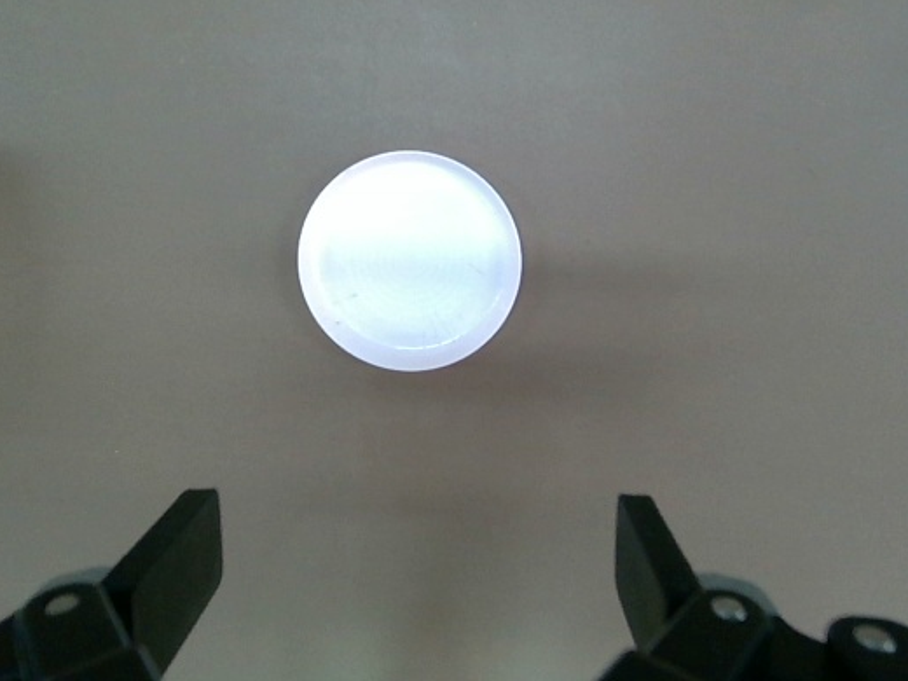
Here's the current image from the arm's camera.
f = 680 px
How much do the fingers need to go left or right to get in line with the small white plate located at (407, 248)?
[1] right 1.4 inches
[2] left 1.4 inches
[2]
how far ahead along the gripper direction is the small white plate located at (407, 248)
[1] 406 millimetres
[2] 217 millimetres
[1]
